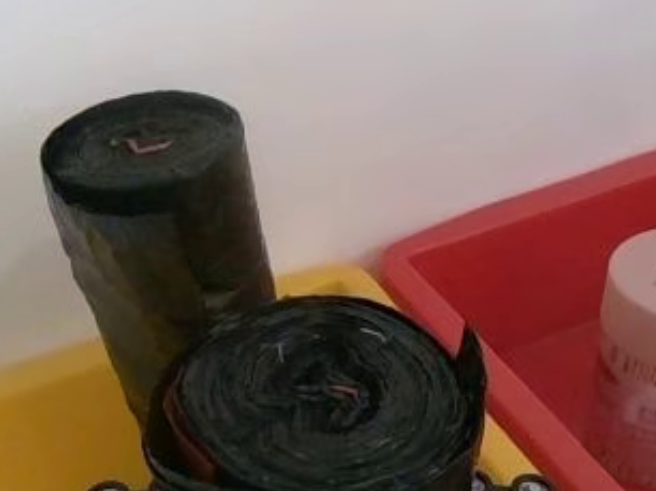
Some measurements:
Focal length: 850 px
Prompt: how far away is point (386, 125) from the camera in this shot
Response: That's 0.297 metres.

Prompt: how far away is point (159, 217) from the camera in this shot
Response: That's 0.182 metres.

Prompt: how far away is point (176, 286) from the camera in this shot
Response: That's 0.191 metres.

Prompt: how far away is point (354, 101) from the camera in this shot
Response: That's 0.286 metres.

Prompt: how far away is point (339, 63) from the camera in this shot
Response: That's 0.278 metres.

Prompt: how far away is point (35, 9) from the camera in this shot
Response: That's 0.226 metres.

